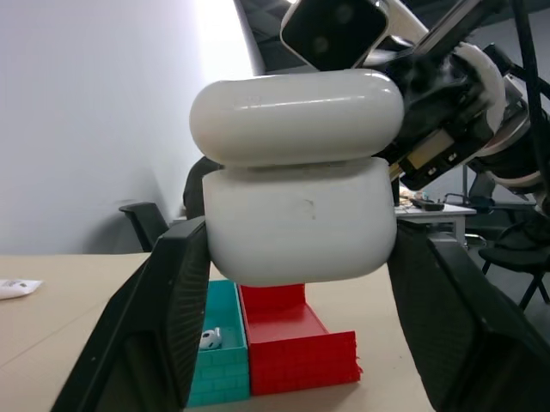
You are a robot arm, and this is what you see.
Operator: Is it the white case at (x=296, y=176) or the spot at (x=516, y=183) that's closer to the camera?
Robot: The white case at (x=296, y=176)
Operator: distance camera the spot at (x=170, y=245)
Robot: About 7.8 cm
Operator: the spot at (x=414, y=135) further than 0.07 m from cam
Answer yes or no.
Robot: Yes
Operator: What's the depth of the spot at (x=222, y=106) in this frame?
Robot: About 7.6 cm
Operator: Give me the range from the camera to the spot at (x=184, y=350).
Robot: About 6.9 cm
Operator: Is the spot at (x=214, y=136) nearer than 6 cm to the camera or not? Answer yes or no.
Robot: No
